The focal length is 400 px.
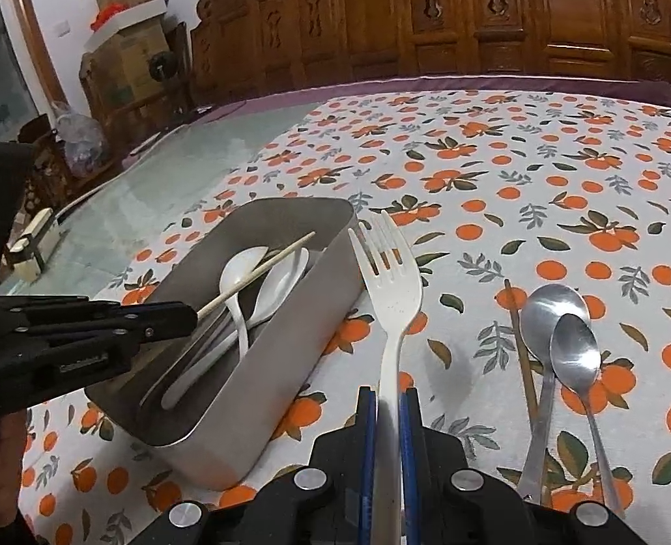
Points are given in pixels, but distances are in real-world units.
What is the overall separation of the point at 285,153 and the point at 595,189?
42.0cm

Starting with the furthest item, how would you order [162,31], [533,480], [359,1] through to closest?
1. [162,31]
2. [359,1]
3. [533,480]

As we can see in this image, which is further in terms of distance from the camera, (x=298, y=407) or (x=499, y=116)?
(x=499, y=116)

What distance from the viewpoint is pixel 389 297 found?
0.527 ft

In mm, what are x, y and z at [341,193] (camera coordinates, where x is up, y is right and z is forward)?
(82, 5, 410)

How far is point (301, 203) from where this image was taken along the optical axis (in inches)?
12.16

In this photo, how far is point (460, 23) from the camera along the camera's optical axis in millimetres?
1075

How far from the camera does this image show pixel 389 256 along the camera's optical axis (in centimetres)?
17.8

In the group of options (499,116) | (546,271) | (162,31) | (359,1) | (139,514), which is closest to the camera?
(139,514)

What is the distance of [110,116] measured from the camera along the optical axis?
5.248 ft

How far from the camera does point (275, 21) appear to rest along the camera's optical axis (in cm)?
145.6

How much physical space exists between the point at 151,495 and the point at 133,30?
2156mm

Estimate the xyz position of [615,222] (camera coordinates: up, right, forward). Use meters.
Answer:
(0.045, 0.223, 0.265)

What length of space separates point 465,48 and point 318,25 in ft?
1.98

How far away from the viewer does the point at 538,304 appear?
207 mm

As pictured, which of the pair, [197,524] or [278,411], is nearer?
[197,524]

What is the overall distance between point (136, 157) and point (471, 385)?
171.3 centimetres

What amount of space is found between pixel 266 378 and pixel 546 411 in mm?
147

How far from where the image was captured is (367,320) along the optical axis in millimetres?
263

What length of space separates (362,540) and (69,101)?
2.50 meters

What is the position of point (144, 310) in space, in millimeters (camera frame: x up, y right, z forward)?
(-19, -106, 205)

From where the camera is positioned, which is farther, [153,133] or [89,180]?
[153,133]

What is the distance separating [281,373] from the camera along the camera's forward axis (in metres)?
0.22
